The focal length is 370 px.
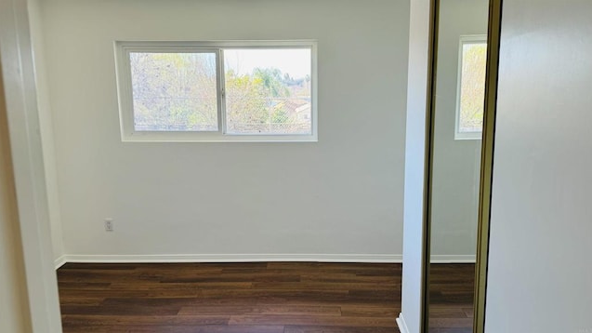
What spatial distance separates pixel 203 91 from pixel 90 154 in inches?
46.9

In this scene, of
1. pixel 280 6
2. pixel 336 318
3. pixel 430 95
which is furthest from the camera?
pixel 280 6

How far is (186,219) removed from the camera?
11.6ft

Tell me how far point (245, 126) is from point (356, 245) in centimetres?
154

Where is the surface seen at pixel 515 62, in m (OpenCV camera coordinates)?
(0.62, -0.29, 1.05)

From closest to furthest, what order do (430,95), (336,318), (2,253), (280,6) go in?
1. (2,253)
2. (430,95)
3. (336,318)
4. (280,6)

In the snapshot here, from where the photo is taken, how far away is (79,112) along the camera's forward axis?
3.35 metres

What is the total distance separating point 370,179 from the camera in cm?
345

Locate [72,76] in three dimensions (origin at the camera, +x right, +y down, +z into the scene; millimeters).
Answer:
(-1982, -794, 3307)

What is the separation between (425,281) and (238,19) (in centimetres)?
255

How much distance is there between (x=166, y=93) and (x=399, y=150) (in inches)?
86.2

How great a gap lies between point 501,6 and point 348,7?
7.46 ft

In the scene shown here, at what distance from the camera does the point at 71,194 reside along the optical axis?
3503mm

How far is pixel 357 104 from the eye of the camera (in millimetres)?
3327

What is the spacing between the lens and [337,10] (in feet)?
10.5

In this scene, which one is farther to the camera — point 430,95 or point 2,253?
point 430,95

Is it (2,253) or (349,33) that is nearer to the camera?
(2,253)

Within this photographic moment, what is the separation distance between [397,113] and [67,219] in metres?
3.24

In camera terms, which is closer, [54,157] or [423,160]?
[423,160]

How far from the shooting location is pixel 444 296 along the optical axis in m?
1.84

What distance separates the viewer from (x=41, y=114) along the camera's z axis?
323 cm

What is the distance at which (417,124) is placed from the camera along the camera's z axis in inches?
80.5

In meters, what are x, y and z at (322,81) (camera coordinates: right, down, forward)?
(0.24, -0.75, 3.30)
